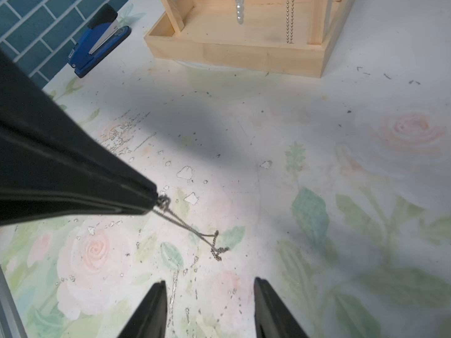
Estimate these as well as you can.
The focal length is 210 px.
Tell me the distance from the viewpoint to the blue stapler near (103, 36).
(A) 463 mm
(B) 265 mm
A
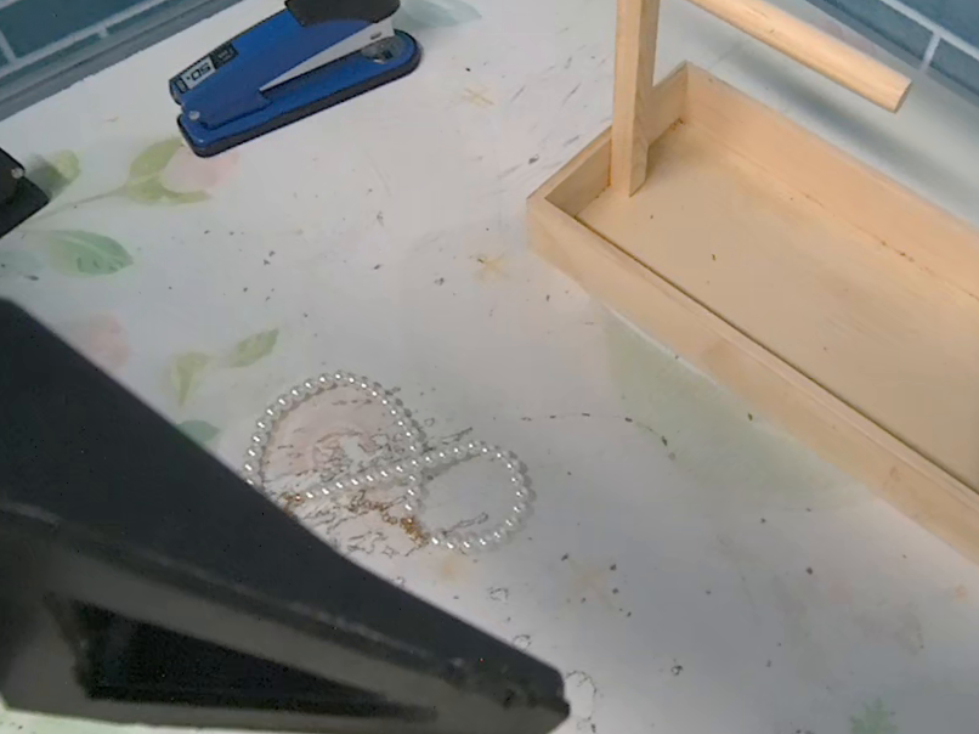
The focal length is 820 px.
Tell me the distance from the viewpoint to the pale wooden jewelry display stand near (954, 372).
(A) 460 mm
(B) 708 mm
A
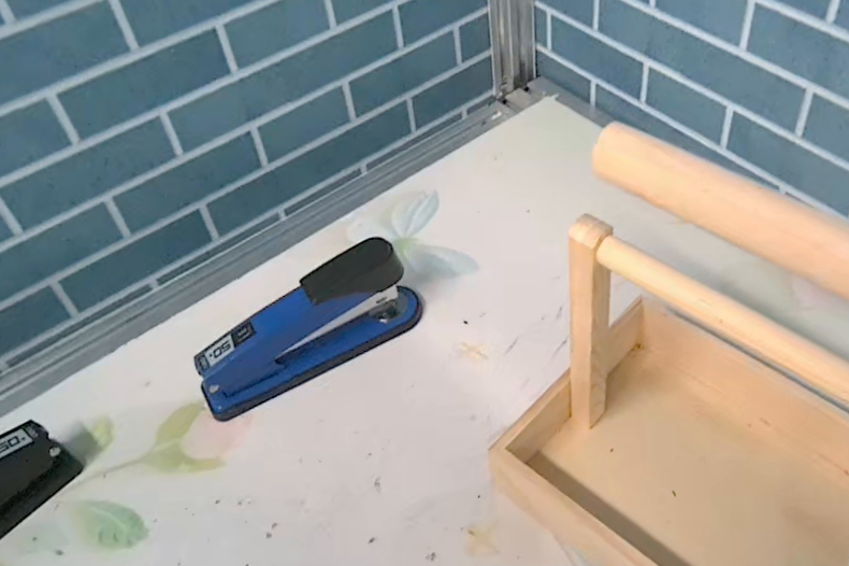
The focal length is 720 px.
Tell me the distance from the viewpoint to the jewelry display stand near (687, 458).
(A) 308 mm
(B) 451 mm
B
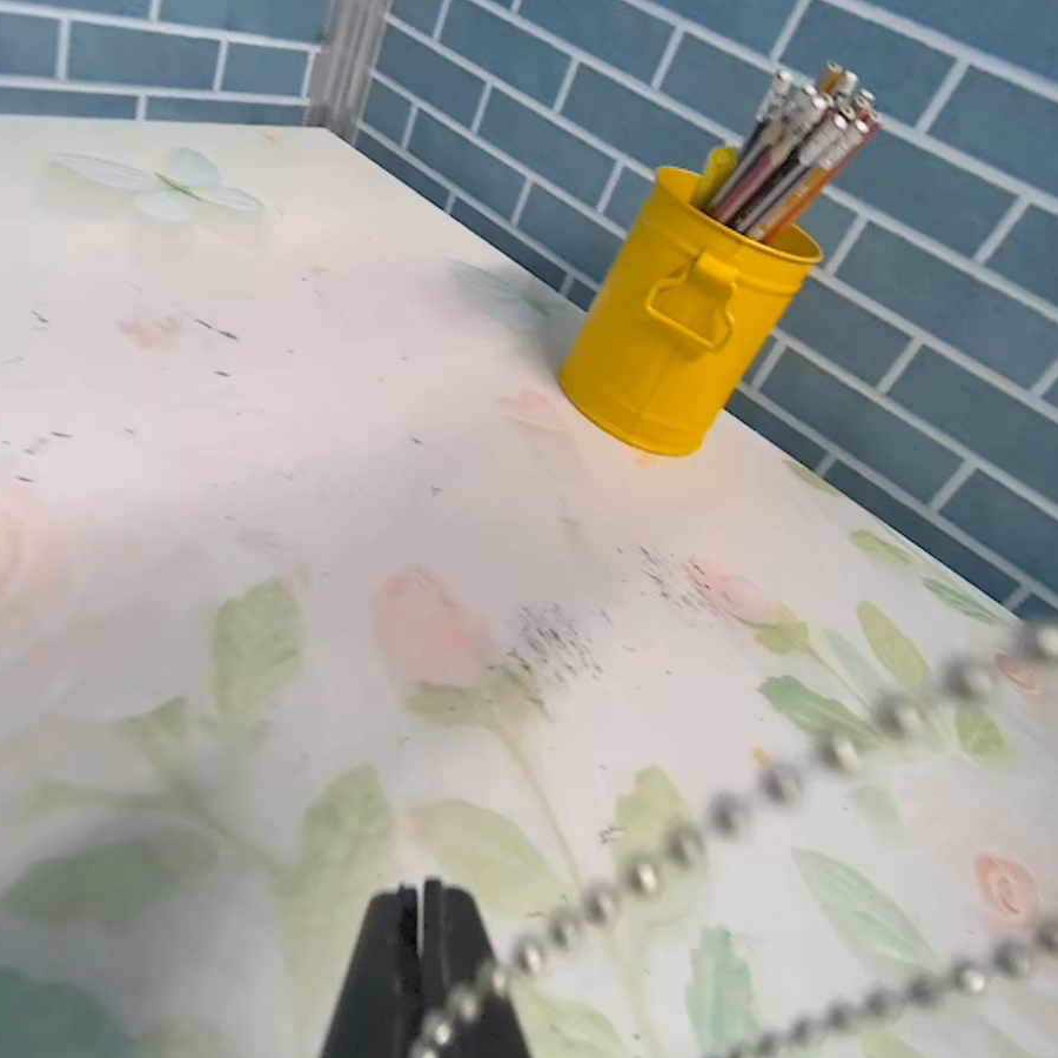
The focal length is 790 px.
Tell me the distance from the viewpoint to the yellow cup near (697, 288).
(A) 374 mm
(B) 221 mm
A
